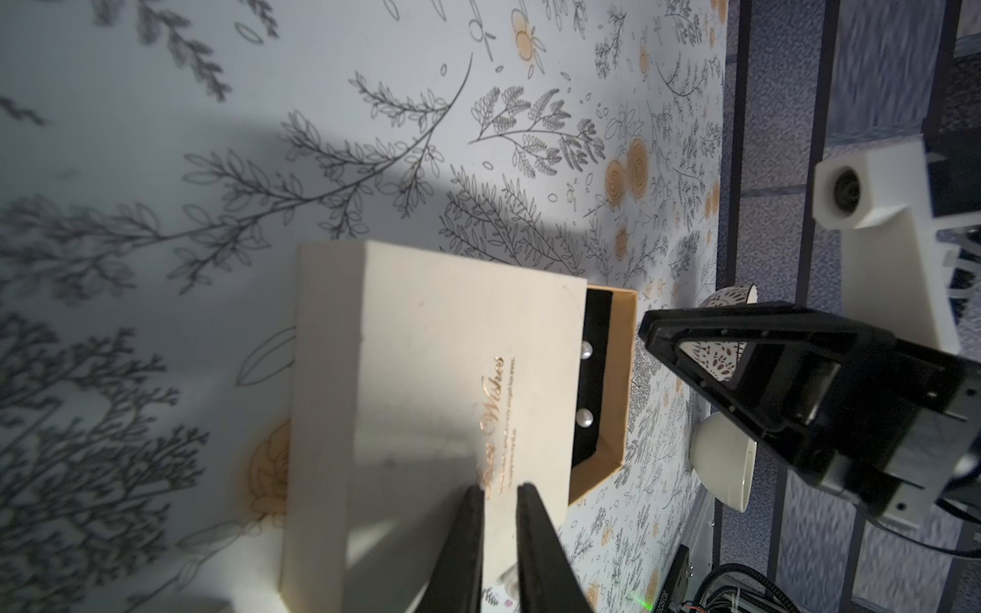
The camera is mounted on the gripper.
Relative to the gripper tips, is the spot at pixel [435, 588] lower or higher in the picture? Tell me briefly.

The spot at pixel [435, 588] is lower in the picture.

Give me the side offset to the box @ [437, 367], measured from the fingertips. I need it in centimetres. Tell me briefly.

Should be 1.3 cm to the left.

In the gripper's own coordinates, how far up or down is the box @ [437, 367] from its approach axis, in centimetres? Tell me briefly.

4.0 cm up relative to the gripper axis.

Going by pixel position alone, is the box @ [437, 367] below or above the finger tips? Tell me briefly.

In the picture, the box @ [437, 367] is above the finger tips.

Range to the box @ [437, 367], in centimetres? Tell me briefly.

Roughly 8.0 cm from the viewpoint.

